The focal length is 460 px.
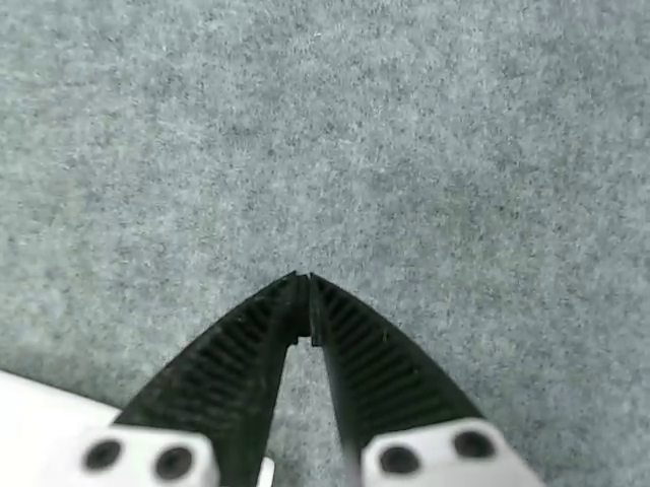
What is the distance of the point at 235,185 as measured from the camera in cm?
17.2

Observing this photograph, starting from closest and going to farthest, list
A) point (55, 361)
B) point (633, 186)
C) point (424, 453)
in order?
point (424, 453)
point (55, 361)
point (633, 186)

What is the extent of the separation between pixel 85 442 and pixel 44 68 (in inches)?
5.67

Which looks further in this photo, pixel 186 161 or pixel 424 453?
pixel 186 161

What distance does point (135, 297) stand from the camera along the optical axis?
16.9 cm

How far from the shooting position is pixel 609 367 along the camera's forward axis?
0.615 feet

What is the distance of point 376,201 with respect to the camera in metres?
0.178

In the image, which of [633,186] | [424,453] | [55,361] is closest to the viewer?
[424,453]

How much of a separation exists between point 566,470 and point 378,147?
0.489 ft

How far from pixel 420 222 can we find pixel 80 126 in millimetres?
131

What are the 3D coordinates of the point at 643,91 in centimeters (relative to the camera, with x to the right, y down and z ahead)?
(13.3, -5.9, 18.9)

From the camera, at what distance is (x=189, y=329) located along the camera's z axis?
0.560ft

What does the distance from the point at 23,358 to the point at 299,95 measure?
13.8cm

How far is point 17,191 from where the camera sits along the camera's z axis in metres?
0.165

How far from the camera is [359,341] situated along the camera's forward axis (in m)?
0.107

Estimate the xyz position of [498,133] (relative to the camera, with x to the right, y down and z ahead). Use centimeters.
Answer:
(7.0, -4.1, 18.3)

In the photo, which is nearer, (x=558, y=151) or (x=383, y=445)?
(x=383, y=445)

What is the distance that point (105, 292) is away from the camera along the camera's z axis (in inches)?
6.62

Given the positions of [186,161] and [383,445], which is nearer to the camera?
[383,445]

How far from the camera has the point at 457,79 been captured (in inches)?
7.12

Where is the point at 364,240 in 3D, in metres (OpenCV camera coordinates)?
(0.017, 0.002, 0.177)

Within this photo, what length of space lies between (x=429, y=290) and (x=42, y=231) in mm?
145

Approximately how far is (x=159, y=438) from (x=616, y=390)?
0.612 ft
